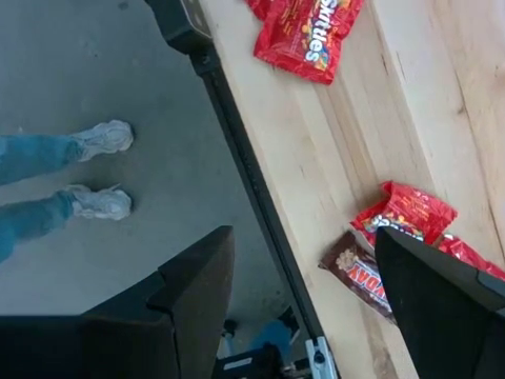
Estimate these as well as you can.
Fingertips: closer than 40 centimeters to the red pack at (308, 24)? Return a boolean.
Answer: true
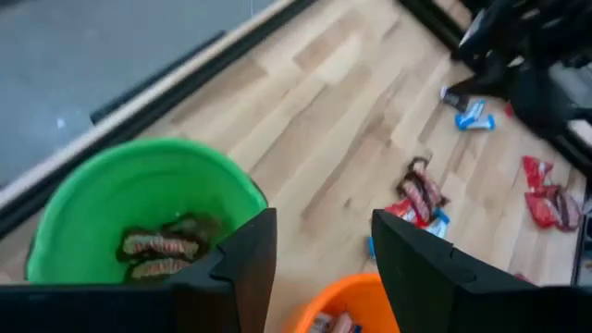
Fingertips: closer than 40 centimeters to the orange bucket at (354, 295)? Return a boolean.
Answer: true
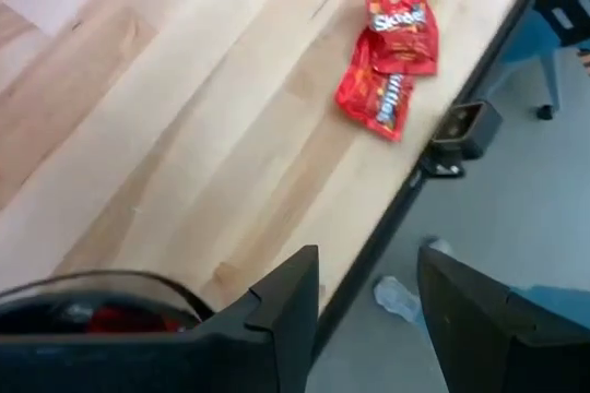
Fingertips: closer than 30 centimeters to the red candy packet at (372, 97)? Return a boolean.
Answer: true
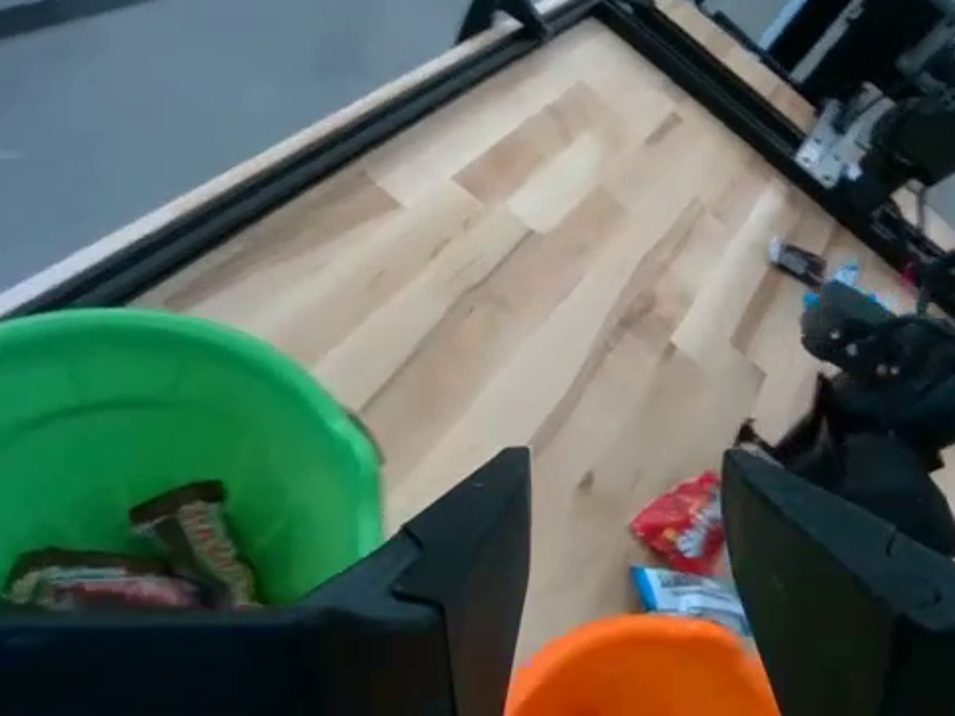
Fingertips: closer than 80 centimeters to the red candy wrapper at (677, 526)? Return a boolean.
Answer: true
